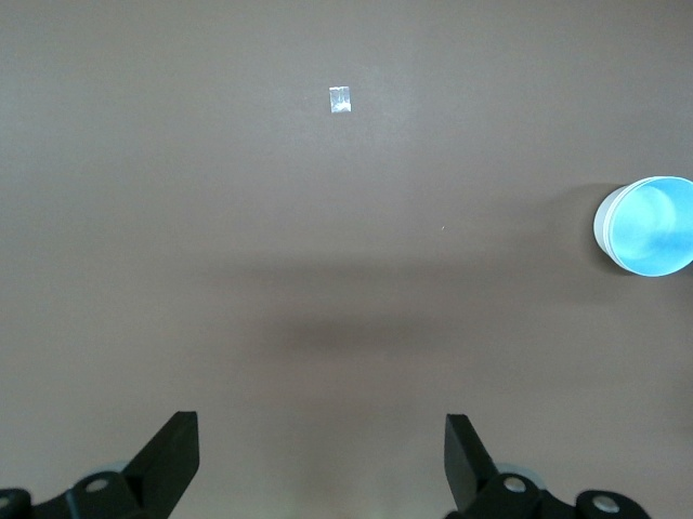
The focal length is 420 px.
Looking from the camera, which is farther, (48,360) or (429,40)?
(48,360)

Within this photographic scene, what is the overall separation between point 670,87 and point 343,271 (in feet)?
1.529

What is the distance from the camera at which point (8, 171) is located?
0.547 m

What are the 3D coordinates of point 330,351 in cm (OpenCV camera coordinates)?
(-2.7, 12.4, 59.2)

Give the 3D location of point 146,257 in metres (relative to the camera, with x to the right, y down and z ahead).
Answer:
(-0.276, -0.009, 0.568)

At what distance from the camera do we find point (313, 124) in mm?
528

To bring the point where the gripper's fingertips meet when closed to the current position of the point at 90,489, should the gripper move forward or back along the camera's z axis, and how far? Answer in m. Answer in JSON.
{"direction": "back", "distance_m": 0.063}

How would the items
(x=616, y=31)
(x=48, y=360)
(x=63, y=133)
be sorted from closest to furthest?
(x=616, y=31)
(x=63, y=133)
(x=48, y=360)

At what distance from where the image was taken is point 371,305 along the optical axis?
57.6cm

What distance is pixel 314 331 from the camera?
0.586 metres

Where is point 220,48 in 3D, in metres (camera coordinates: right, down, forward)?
(-0.159, -0.266, 0.511)

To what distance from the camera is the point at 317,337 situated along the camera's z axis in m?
0.588

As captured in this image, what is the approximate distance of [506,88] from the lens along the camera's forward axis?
51.5 cm

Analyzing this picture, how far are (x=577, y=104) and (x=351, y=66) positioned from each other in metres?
0.285

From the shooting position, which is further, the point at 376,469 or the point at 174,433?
the point at 376,469

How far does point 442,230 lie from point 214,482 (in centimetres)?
51.2

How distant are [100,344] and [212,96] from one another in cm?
38.1

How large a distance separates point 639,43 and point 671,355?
417mm

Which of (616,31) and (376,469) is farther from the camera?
(376,469)

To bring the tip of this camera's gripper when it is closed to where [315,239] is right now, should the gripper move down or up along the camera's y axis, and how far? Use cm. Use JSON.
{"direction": "up", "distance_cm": 9.5}

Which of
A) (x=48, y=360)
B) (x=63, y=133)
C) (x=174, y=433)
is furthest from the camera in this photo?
(x=48, y=360)

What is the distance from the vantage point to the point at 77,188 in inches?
21.65

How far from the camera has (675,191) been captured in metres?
0.518

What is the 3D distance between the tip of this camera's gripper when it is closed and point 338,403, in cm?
46.7

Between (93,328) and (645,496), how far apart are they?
2.802ft

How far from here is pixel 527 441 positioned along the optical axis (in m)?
0.616

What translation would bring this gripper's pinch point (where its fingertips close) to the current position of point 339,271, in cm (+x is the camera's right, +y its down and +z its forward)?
(-0.4, -5.2, 40.3)
